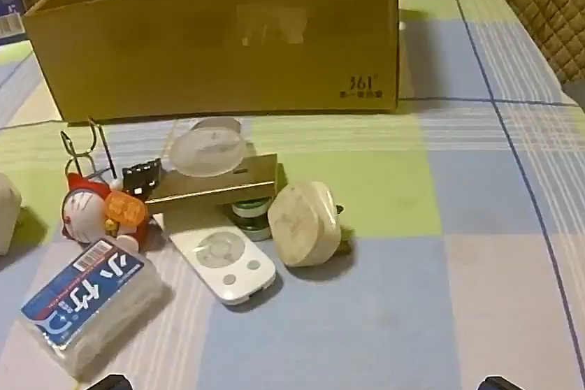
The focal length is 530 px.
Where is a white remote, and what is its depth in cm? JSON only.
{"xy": [226, 258], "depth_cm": 32.6}
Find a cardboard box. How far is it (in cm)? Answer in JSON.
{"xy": [269, 15], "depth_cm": 37.9}
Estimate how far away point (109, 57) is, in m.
0.419
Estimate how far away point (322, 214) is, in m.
0.315
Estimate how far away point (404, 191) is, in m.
0.377
